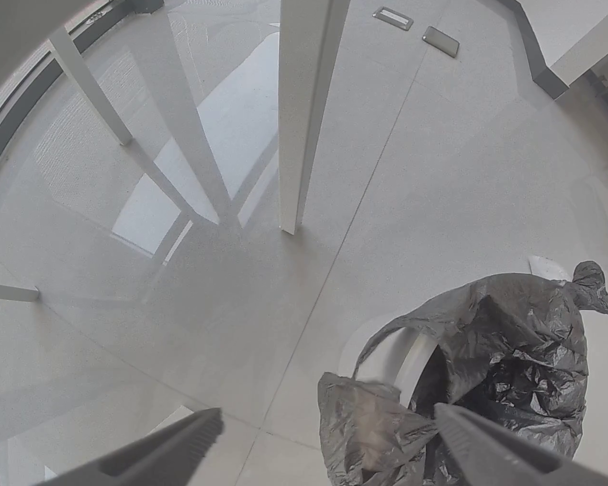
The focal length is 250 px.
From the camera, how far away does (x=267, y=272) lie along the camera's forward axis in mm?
363

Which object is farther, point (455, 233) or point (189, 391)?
point (455, 233)

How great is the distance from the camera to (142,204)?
0.377 meters

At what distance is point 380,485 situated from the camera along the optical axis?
9.4 cm

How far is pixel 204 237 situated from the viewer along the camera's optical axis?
370 mm

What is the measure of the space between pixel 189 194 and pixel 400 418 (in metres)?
0.407

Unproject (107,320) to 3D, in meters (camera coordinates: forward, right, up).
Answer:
(0.317, -0.310, -0.107)

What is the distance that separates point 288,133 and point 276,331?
0.261 m

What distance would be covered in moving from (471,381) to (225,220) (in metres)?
0.370

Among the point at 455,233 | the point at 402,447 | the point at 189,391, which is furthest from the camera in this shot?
the point at 455,233

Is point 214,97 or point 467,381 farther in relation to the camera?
point 214,97

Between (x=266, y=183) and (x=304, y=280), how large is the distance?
0.170 meters

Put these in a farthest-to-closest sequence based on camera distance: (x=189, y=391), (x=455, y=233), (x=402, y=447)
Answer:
(x=455, y=233)
(x=189, y=391)
(x=402, y=447)

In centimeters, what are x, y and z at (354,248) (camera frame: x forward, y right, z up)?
(38.8, 8.0, -0.8)

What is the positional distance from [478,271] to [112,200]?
673mm

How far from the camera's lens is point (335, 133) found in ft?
1.485

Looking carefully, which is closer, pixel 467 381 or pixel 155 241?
pixel 467 381

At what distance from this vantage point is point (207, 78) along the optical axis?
46.6 centimetres

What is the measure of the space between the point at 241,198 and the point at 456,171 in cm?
42.7

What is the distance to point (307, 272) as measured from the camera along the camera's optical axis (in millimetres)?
369

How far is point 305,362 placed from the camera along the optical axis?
1.081ft

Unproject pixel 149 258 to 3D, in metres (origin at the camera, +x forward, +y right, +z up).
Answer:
(0.352, -0.240, -0.016)

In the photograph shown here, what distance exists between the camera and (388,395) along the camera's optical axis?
0.393 feet
